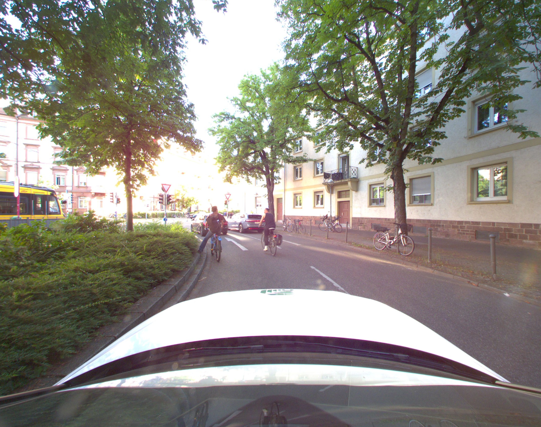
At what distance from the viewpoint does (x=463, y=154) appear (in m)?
9.63

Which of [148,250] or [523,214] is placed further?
[523,214]

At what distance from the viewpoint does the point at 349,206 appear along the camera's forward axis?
1700 cm

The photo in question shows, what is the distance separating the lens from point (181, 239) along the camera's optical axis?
5793 millimetres

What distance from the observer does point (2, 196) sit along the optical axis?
1397cm

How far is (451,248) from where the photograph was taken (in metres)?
7.83

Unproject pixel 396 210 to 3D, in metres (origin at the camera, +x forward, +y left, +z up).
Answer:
(9.09, -5.50, 0.09)

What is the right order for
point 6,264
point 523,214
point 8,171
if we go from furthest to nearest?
1. point 8,171
2. point 523,214
3. point 6,264

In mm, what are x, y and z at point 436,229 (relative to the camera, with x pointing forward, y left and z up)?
(10720, -8618, -900)

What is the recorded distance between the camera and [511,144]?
26.3 ft

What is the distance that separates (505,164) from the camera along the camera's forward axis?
8.25 metres

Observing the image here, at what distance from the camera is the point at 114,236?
5.68 m

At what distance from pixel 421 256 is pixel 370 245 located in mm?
2160

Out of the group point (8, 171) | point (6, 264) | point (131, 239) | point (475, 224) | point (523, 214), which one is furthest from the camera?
point (8, 171)

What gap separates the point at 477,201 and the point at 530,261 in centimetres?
412

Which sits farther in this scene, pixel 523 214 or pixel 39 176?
pixel 39 176

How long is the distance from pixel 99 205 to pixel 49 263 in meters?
42.1

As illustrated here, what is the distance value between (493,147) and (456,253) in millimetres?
5278

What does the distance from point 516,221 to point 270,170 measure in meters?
17.1

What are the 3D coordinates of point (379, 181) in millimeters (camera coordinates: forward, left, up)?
(14141, -7352, 2092)

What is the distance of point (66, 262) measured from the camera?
11.6 ft

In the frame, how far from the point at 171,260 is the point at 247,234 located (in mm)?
9533
